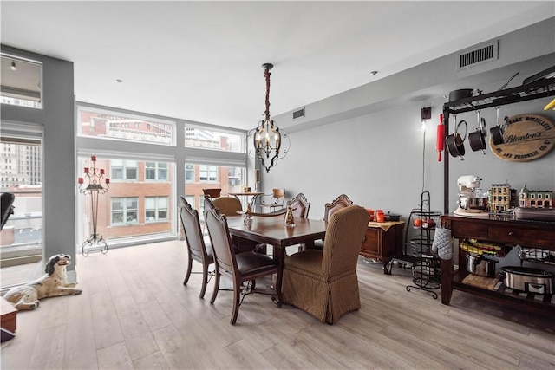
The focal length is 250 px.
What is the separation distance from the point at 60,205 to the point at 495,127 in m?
4.83

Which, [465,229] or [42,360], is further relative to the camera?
[465,229]

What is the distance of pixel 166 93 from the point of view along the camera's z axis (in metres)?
4.14

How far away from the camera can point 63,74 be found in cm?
310

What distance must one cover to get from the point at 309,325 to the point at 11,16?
3.87 m

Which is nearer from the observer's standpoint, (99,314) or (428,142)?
(99,314)

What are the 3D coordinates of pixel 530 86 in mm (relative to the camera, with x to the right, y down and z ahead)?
(2027, -793, 2002)

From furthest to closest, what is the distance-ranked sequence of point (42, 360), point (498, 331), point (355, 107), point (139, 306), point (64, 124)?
point (355, 107)
point (64, 124)
point (139, 306)
point (498, 331)
point (42, 360)

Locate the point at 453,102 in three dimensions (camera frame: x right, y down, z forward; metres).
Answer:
(1.74, -0.81, 2.47)

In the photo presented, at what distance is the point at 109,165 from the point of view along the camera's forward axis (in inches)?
196

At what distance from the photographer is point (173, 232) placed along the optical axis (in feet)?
18.5

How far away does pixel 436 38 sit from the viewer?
263 cm

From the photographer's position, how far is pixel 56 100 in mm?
3057

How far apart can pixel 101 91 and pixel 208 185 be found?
116 inches

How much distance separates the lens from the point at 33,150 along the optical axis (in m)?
3.02

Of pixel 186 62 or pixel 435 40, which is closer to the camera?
pixel 435 40

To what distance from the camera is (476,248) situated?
2.53m

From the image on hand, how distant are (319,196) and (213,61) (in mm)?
3197

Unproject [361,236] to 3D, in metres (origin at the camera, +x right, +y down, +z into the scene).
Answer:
(0.77, 0.47, 2.30)

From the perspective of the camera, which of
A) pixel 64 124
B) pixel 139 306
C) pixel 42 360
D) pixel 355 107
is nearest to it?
pixel 42 360

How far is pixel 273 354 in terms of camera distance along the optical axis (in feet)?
5.73

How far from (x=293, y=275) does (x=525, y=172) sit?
2.80m

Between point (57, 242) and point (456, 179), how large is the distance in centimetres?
513
